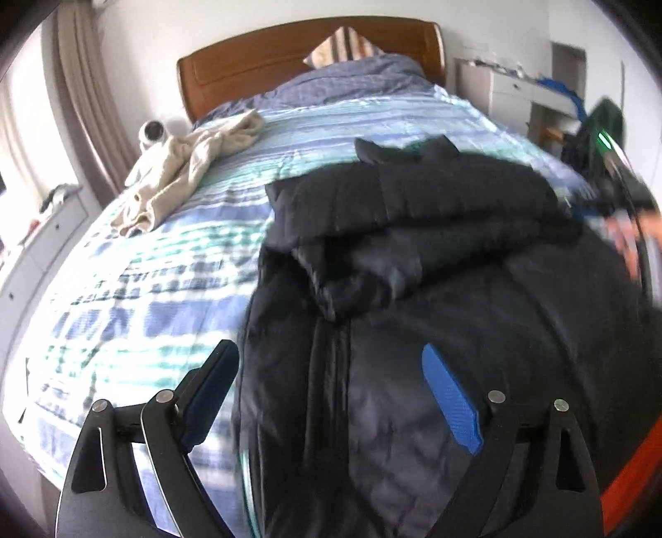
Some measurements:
How far does the point at (264, 231) lie from the point of view of this shot? Give it in centimeters.
=> 35.8 centimetres
Which one is more distant from the lens: the point at (352, 455) or the point at (441, 147)?
=> the point at (441, 147)
Give me the difference in range between the point at (252, 212) and the point at (311, 370), the first being farther. Give it in centimeters.
=> 22.3 centimetres
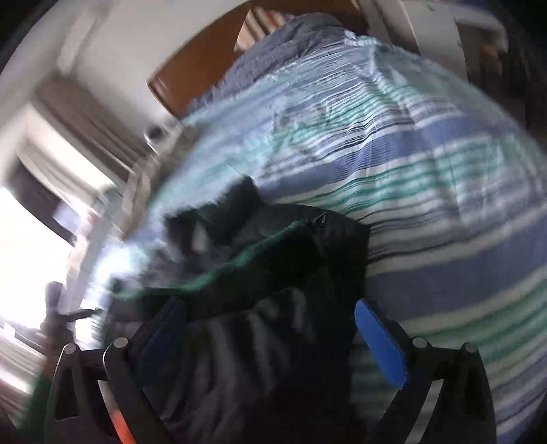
How far does the point at (417, 195) lie from the point of view of this shot? Give it in centimeters.
=> 19.2 centimetres
Which one is more distant from the lens: the point at (109, 128) or the point at (210, 201)?
=> the point at (109, 128)
Give me the difference in range between the point at (201, 154) and the point at (298, 170), the first being farther. Give it in centimeters.
=> 33.6 centimetres
